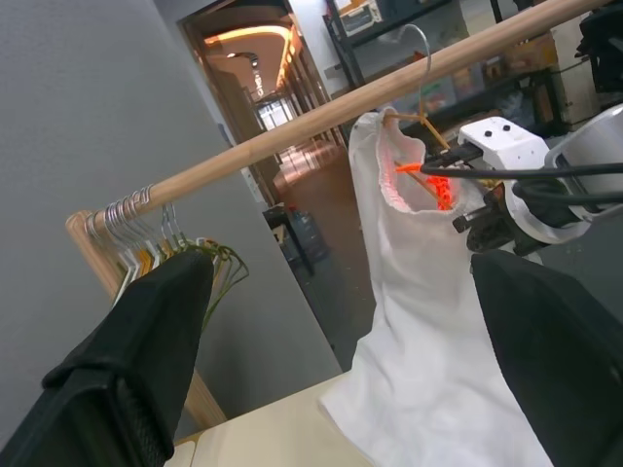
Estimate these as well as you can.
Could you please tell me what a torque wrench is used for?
It is used to tighten a bolt or nut to a chosen torque.
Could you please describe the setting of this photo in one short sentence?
It is an indoor room with cluttered shelves and a doorway opening onto a lit corridor.
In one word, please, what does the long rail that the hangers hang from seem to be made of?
Wood
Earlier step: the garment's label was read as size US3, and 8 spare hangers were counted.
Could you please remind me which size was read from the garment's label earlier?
The label was read as size US3.
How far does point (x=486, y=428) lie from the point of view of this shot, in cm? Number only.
34.3
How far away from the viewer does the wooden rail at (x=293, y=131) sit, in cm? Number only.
41.1
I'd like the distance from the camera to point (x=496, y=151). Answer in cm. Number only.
30.1
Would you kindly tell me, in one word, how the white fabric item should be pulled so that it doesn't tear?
Gently
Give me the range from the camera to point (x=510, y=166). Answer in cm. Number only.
29.8
